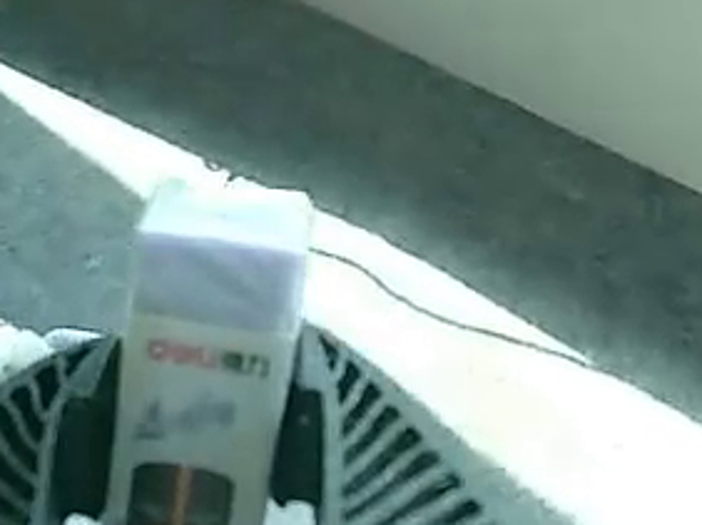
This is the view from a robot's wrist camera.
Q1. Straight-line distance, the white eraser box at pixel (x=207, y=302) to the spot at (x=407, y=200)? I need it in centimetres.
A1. 43.1 centimetres.

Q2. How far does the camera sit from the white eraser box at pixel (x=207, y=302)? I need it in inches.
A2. 4.6 inches.

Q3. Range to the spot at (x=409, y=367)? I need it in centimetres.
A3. 47.6 centimetres.

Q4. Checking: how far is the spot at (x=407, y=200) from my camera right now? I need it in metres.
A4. 0.544 metres.

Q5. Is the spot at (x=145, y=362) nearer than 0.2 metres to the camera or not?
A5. Yes.

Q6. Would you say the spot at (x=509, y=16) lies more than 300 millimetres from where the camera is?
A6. Yes.

